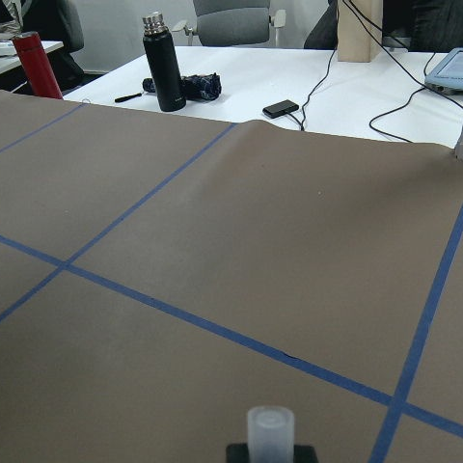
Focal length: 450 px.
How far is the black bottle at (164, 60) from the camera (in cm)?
108.3
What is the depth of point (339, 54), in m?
1.23
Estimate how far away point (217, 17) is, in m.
2.41
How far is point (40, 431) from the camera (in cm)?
37.6
